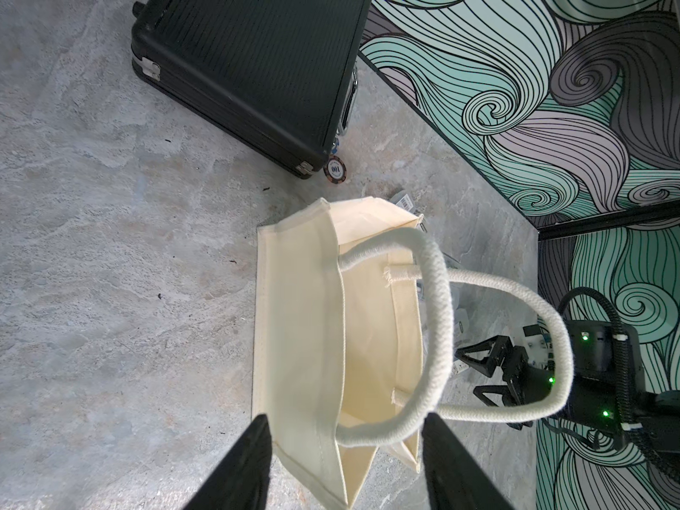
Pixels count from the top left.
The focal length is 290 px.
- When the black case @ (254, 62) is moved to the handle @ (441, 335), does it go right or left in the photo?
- Right
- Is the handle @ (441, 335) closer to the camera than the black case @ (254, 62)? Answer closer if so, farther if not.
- Closer
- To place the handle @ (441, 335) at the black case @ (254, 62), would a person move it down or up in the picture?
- Up
